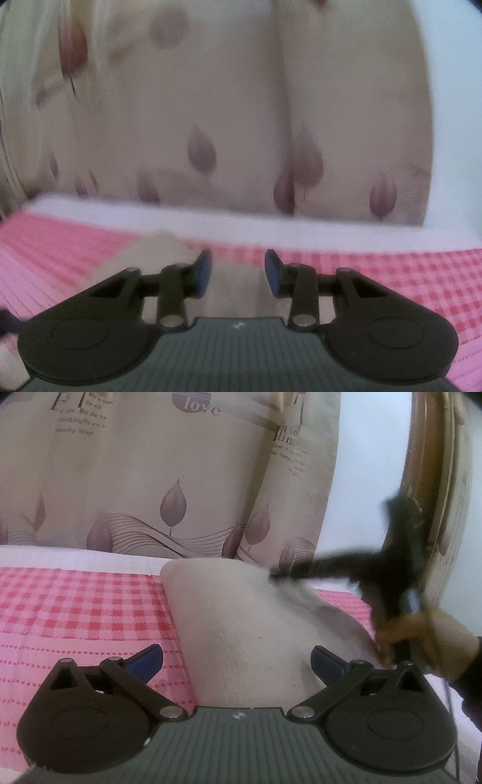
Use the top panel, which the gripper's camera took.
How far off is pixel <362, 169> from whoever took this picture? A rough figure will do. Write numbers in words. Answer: twenty-eight centimetres
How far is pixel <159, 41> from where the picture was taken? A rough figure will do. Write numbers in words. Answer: twenty-eight centimetres
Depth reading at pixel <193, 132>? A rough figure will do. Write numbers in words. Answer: thirty-five centimetres
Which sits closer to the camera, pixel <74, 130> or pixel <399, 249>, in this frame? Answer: pixel <399, 249>
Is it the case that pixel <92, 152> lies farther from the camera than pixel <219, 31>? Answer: yes
